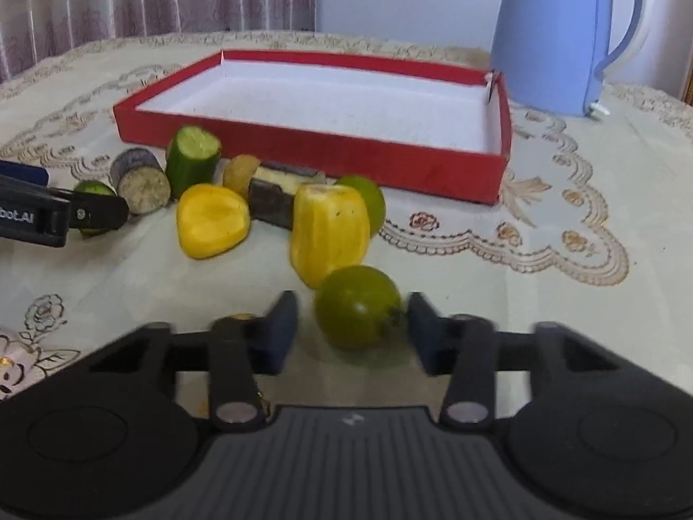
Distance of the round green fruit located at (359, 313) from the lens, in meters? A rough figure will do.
0.14 m

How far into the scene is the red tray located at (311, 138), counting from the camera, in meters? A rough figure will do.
0.25 m

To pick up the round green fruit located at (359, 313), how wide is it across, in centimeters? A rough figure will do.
3 cm

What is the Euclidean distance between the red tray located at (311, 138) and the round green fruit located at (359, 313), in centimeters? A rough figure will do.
14 cm

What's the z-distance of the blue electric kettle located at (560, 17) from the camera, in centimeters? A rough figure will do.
36 cm

